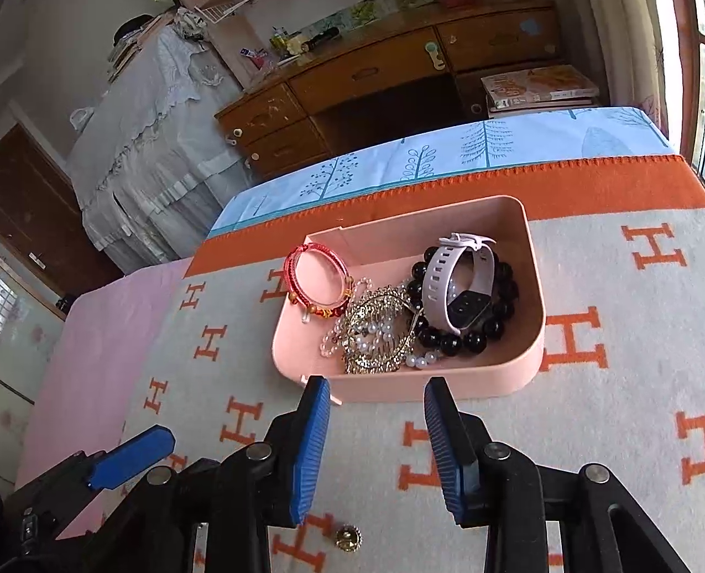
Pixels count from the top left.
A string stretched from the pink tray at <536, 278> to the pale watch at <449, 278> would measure 0.05 m.
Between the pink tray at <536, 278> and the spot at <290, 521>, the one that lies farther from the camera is the pink tray at <536, 278>.
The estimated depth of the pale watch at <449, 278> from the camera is 0.18 m.
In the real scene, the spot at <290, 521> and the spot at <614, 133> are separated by 0.42 m, point to point.
